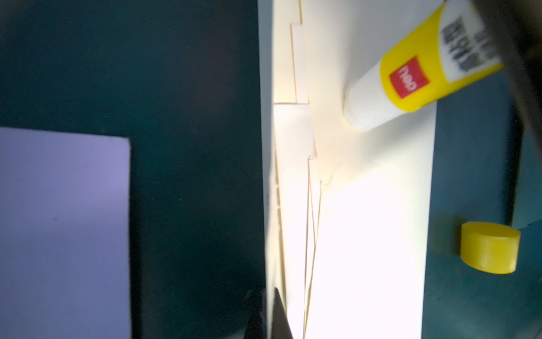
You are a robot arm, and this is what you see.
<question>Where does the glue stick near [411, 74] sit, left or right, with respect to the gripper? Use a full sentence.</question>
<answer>Compared with the jaws, the glue stick near [411, 74] is off to the right.</answer>
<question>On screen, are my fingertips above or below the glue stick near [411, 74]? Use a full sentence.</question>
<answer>In the picture, the fingertips are below the glue stick near [411, 74].</answer>
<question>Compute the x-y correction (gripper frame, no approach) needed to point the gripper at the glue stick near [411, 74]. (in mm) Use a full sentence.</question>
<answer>It's 52 millimeters right and 89 millimeters up in the gripper's frame.</answer>
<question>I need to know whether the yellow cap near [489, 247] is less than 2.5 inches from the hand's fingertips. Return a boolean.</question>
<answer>false</answer>
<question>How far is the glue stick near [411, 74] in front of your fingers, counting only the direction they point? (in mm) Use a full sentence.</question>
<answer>Moving straight along its axis, the tool tip reaches the level of the glue stick near [411, 74] after 16 millimeters.</answer>
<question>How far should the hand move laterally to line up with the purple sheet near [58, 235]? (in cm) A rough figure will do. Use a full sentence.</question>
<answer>Laterally, the purple sheet near [58, 235] lies away from the gripper tips by 8 centimeters left.</answer>
